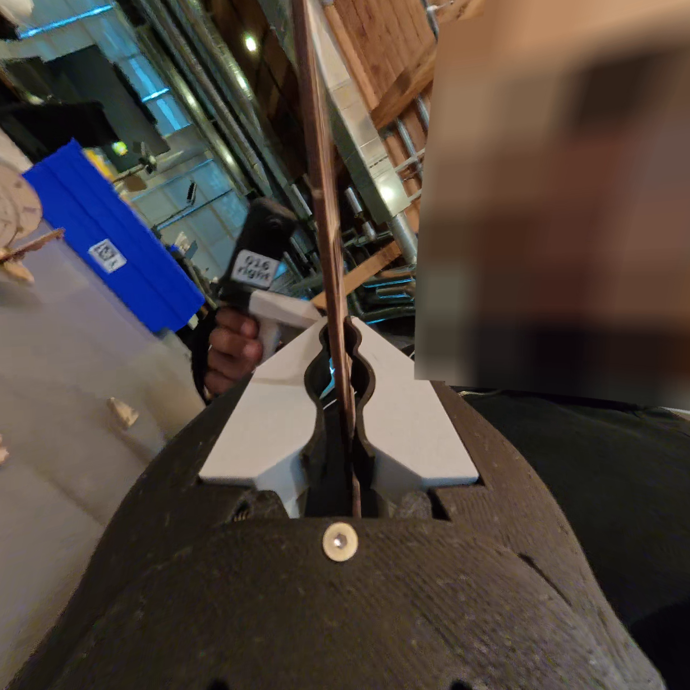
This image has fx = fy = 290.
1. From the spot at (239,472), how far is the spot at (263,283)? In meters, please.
0.262 m
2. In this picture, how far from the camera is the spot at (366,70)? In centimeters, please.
301.1 cm
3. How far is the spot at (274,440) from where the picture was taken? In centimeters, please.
7.2 cm
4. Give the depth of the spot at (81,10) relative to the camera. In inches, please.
182.2 in
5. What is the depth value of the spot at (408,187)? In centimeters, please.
339.9 cm
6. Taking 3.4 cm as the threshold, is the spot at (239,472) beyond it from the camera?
Yes
